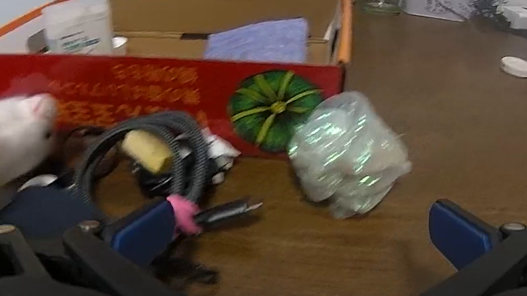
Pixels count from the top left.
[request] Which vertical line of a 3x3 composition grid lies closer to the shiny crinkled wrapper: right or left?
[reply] right
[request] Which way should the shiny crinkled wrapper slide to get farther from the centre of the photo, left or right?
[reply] right
